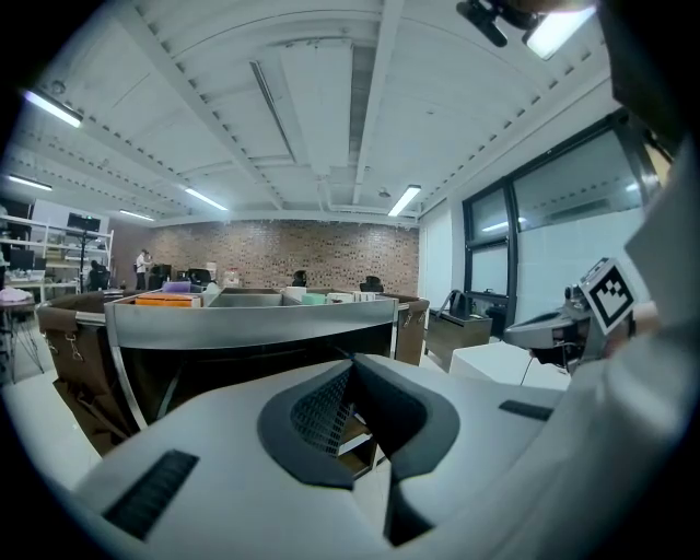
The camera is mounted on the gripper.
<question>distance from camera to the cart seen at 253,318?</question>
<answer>29.3 cm</answer>
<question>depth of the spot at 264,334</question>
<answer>30.7 cm</answer>
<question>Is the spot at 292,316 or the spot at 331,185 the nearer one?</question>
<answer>the spot at 292,316</answer>
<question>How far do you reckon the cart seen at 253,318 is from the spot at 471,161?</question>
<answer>302.9 cm</answer>
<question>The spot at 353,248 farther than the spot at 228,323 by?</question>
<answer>356.2 cm</answer>
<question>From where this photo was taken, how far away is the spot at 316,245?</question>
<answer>375.3 cm</answer>
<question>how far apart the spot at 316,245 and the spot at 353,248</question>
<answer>87.1 cm</answer>
